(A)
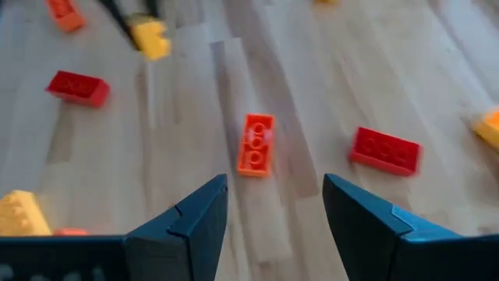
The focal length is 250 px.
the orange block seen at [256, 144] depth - 27.1 centimeters
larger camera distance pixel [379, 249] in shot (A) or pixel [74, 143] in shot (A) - pixel [74, 143] in shot (A)
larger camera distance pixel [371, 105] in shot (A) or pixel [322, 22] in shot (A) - pixel [322, 22] in shot (A)
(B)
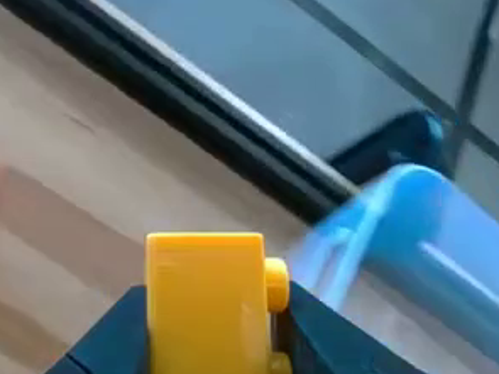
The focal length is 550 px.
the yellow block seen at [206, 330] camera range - 8.9 centimeters
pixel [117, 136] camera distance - 27.5 centimeters
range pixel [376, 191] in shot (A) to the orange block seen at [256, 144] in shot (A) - 13.4 centimeters
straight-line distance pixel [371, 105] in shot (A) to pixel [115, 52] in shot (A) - 35.0 centimeters
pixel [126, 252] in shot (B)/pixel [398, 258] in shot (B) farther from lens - pixel [398, 258] in shot (B)
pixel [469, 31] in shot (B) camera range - 222.8 centimeters
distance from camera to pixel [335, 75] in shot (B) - 174.6 centimeters
